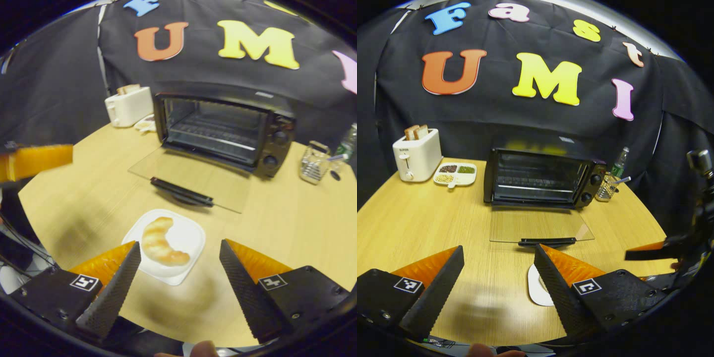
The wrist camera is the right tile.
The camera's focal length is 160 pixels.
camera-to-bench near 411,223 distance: 28.7cm
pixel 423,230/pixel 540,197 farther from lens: pixel 540,197
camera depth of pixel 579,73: 61.7cm
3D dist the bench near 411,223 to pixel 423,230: 4.3cm
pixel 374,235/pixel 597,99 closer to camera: pixel 374,235
